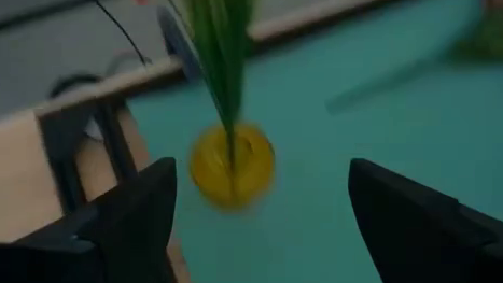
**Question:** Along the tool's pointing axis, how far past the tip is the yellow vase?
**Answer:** about 154 millimeters

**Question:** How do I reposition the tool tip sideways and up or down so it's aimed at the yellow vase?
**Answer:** 16 millimeters left; 97 millimeters down

